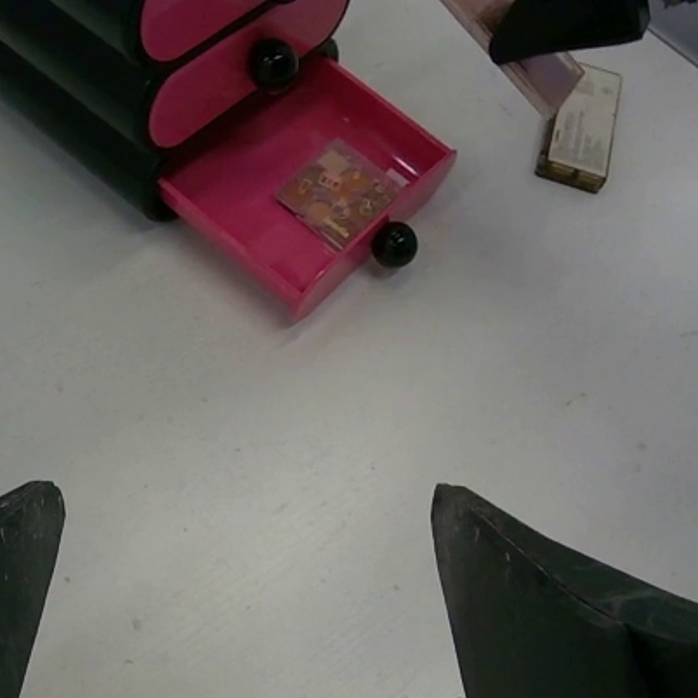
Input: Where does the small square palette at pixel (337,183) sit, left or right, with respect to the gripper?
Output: Right for the small square palette at pixel (337,183).
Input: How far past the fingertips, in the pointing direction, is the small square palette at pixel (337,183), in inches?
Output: Roughly 13.9 in.
